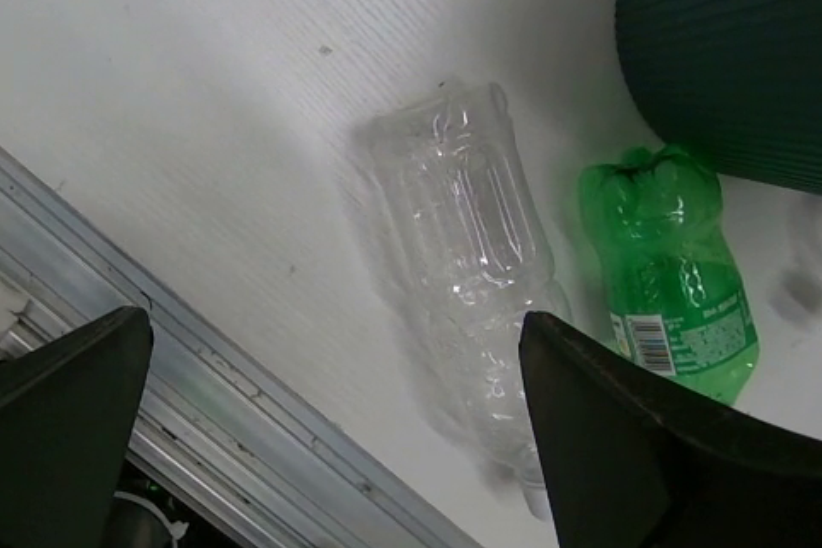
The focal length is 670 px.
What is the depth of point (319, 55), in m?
0.309
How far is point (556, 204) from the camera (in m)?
0.336
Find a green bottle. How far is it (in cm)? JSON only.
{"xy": [650, 209], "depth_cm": 28.9}
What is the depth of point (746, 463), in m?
0.065
